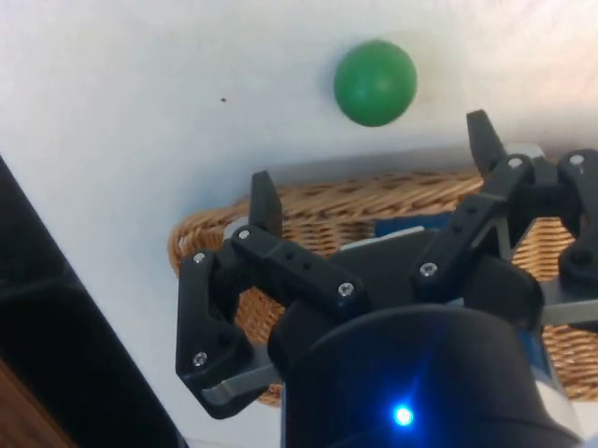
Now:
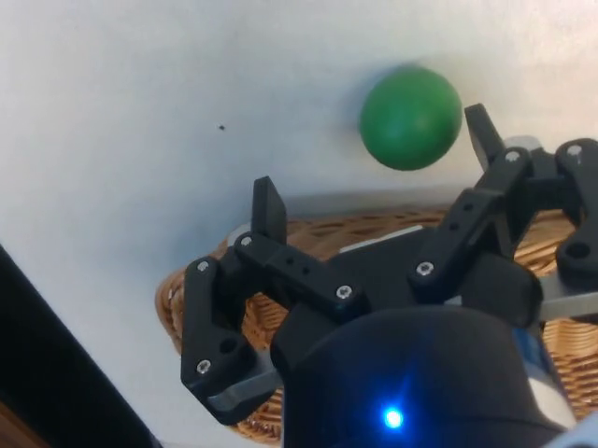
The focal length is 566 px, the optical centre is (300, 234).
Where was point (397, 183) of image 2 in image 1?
[373, 149]
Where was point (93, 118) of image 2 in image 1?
[119, 91]
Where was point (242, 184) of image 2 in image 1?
[241, 151]
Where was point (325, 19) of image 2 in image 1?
[303, 0]
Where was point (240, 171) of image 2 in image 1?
[239, 139]
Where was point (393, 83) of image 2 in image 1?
[358, 50]
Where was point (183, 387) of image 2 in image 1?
hidden
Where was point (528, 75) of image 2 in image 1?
[472, 46]
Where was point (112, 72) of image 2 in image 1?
[135, 50]
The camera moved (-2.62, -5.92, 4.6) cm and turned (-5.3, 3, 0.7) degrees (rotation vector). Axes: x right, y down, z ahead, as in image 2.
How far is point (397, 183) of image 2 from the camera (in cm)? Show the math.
Same point in image 1: (373, 149)
Lens distortion: small
Corrected for the turn = (373, 149) rotated by (5.3, -3, -0.7) degrees = (343, 94)
Parallax in y = 94 - 183 = -89 px
Pixels from centre = 94 - 234 = -140 px
Depth = (focal length * move down - pixels from centre * move ahead) / parallax = (566 * (-5.92) - (-140) * 4.6) / (-89) = (-3350.72 - (-644)) / (-89) = -2706.72 / (-89) = 30.4 cm
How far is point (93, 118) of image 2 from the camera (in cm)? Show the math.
Same point in image 1: (119, 91)
Lens distortion: small
Corrected for the turn = (119, 91) rotated by (5.3, -3, -0.7) degrees = (78, 33)
Parallax in y = 33 - 118 = -85 px
Pixels from centre = 33 - 234 = -201 px
Depth = (focal length * move down - pixels from centre * move ahead) / parallax = (566 * (-5.92) - (-201) * 4.6) / (-85) = (-3350.72 - (-924.6)) / (-85) = -2426.12 / (-85) = 28.5 cm
